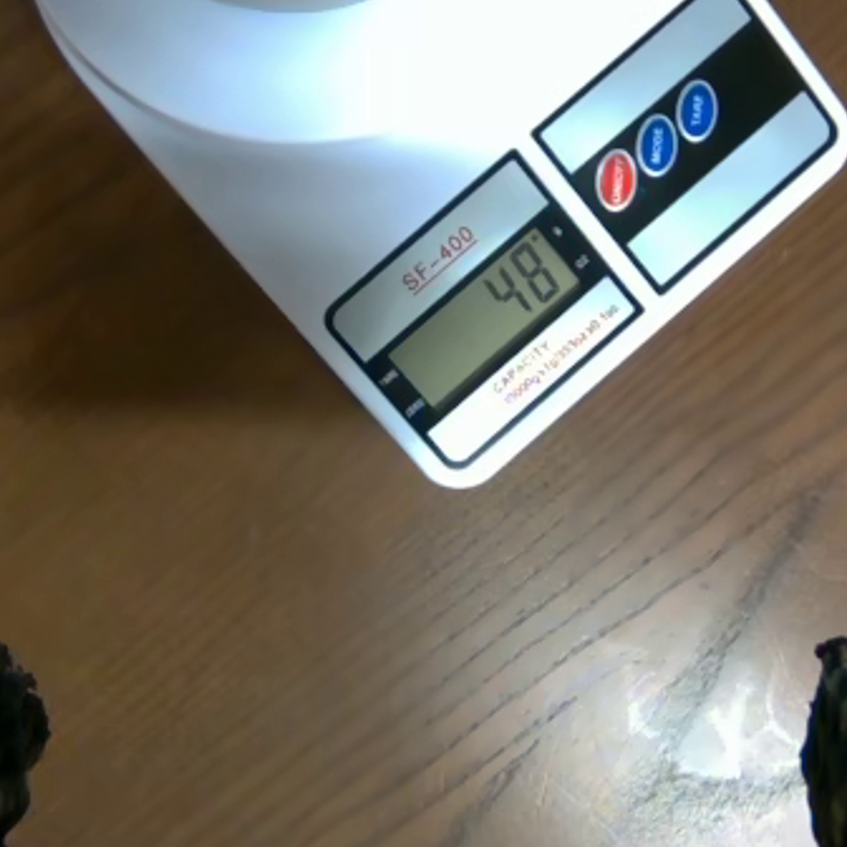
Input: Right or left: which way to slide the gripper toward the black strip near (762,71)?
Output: Right, as far as I can tell.
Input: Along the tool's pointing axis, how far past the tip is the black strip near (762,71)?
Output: 16.7 centimetres along the approach axis.
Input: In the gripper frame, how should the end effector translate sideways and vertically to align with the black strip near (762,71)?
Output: The gripper should go 9.0 centimetres to the right and 6.0 centimetres up.
